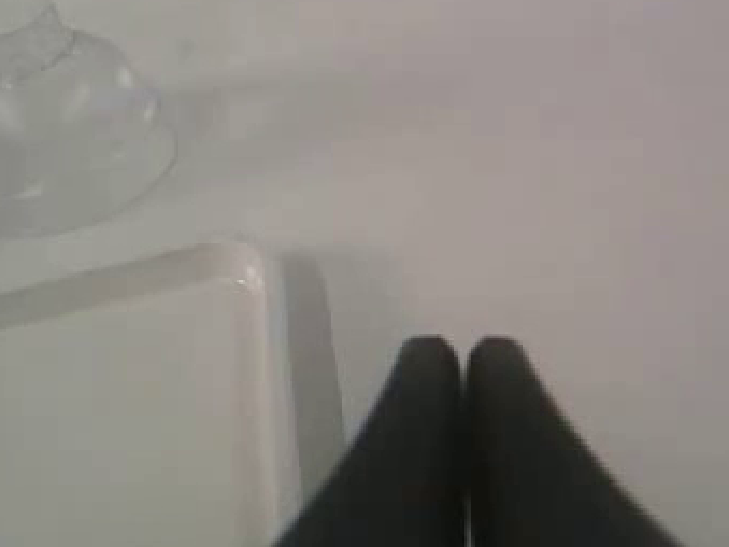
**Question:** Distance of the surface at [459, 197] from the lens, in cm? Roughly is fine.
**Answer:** about 40 centimeters

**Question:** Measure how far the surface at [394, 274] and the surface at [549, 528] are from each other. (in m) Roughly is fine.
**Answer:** about 0.30 meters

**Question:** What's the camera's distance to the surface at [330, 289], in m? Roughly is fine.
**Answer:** about 0.38 meters

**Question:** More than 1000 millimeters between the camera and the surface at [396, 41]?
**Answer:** no

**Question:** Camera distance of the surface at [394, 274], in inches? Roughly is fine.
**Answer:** about 15 inches

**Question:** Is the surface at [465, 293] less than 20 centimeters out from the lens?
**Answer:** no

